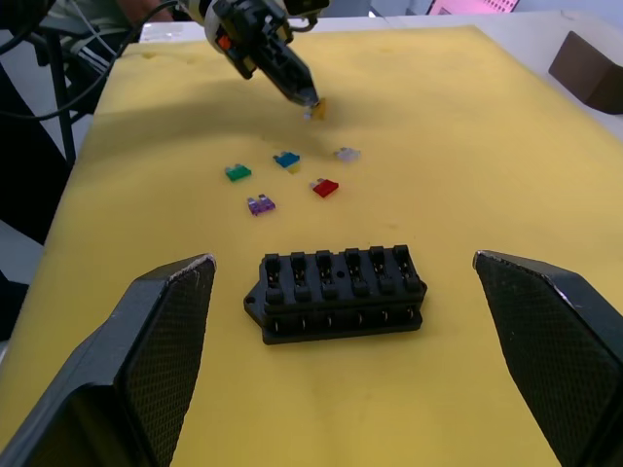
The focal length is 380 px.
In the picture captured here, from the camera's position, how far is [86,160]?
331 millimetres

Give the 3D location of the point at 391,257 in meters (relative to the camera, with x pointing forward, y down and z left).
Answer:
(0.243, 0.016, -0.052)

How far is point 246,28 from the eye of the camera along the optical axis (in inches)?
12.71

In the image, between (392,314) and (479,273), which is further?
(392,314)

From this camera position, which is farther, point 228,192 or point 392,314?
point 228,192

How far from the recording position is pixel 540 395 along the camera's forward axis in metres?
0.08

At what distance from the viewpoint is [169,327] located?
7.1 cm

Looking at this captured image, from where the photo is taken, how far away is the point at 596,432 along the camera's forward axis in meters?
0.06

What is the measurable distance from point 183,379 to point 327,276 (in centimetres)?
15.5

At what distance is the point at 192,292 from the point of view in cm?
8.6

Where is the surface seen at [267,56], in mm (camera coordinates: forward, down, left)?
(332, -154, 38)

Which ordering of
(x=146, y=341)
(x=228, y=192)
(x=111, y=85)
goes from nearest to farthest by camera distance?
(x=146, y=341) → (x=228, y=192) → (x=111, y=85)

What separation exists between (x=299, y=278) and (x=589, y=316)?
6.75 inches

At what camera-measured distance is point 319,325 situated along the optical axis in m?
0.23

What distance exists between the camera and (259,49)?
331 millimetres

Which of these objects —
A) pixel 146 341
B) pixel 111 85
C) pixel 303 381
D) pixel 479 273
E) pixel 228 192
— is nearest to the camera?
pixel 146 341

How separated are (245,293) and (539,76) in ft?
1.69

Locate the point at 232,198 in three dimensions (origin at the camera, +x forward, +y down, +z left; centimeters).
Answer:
(30.5, -2.6, 6.3)

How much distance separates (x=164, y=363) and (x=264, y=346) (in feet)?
0.52

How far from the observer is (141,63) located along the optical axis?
0.46 metres

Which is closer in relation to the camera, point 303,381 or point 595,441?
point 595,441

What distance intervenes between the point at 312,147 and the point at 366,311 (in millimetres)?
189

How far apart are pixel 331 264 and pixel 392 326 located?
5.2 cm
